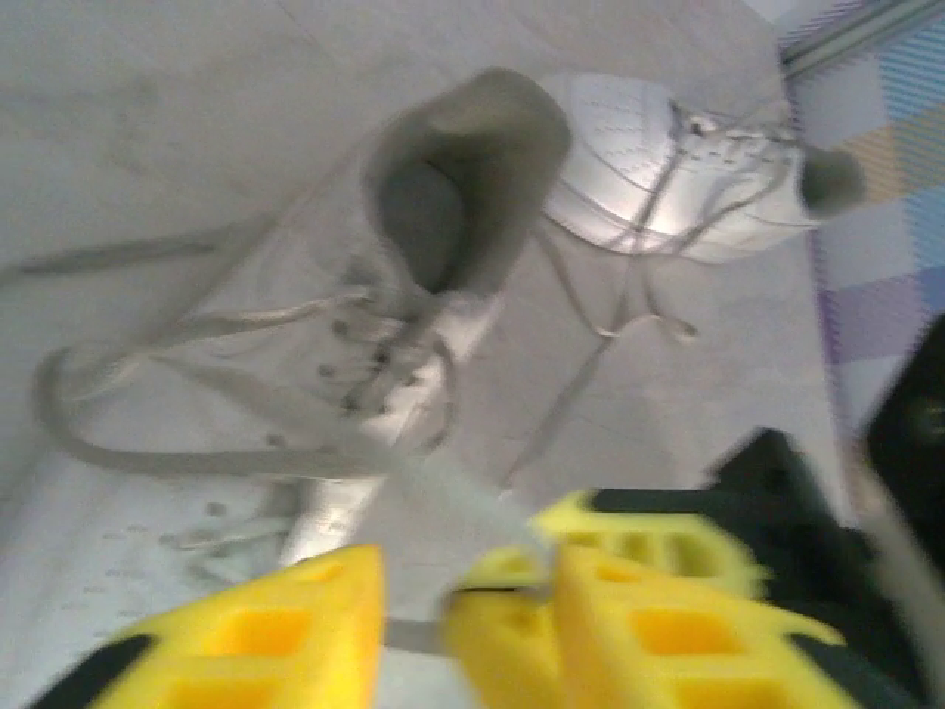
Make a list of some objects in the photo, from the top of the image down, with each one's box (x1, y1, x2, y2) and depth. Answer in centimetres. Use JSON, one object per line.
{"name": "checkered fabric", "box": [791, 12, 945, 436], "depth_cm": 64.9}
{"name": "white sneaker", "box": [35, 69, 570, 583], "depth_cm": 17.2}
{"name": "white sneaker", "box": [543, 74, 865, 263], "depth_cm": 36.4}

